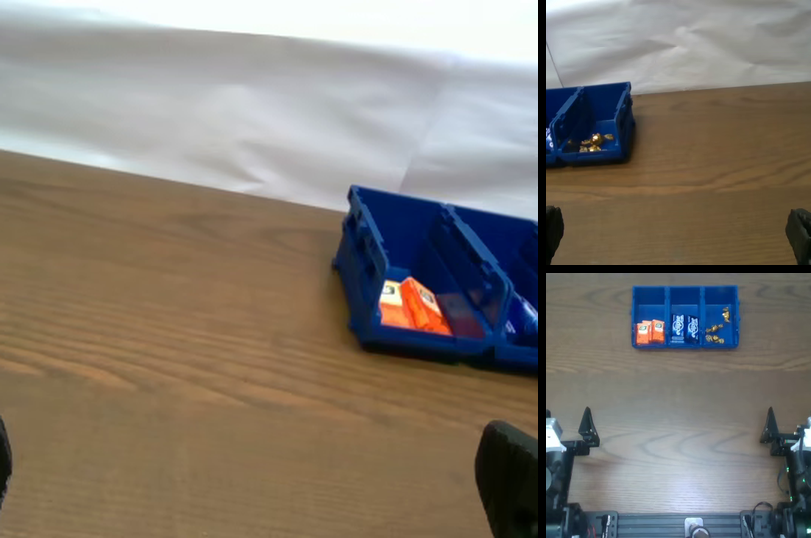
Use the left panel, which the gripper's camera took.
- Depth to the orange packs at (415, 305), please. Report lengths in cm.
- 41.8 cm
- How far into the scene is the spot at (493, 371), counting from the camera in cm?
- 42.1 cm
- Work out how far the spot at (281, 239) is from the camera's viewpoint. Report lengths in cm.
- 54.2 cm
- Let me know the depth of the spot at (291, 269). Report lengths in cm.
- 49.2 cm
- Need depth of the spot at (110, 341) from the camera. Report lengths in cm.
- 34.8 cm
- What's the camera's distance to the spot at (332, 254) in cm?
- 53.6 cm
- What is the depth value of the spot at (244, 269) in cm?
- 47.2 cm
